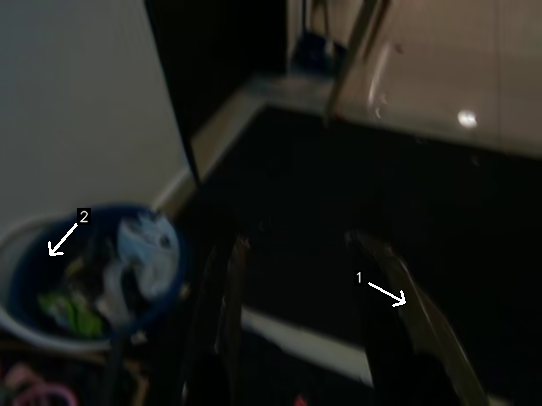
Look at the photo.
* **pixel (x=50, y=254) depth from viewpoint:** 67.2 centimeters
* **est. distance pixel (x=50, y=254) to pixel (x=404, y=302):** 76.0 centimeters
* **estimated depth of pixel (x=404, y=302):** 7.5 centimeters
